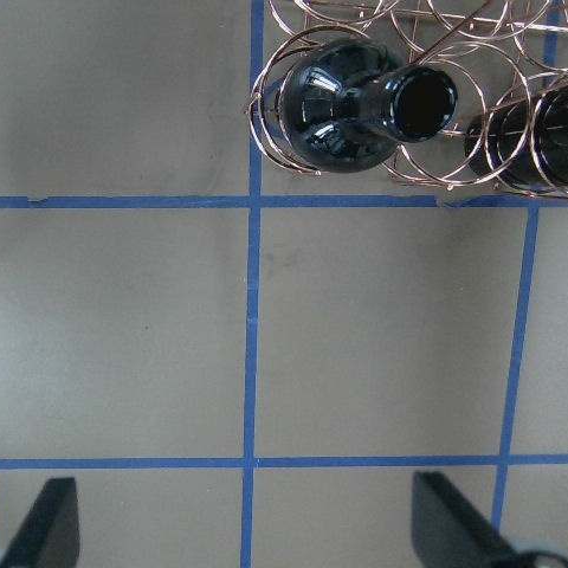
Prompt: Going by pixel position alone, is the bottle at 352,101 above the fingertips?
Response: Yes.

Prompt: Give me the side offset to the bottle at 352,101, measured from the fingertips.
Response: Right 5.8cm.

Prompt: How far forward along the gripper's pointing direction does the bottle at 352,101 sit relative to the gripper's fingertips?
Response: 10.7cm.

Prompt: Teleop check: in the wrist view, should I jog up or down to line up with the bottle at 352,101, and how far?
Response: Up 13.5cm.

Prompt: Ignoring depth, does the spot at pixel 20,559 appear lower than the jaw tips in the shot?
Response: Yes.

